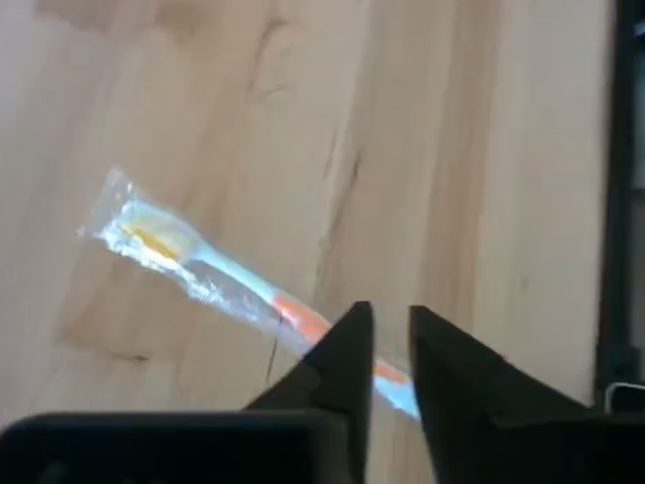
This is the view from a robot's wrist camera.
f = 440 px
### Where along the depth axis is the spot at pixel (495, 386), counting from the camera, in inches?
2.5

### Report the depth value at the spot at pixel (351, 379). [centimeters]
6.8

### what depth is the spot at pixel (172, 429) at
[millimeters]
36

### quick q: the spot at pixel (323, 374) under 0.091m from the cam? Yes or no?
yes

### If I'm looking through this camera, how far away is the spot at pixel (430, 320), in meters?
0.094

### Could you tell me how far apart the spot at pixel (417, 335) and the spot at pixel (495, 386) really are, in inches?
1.1

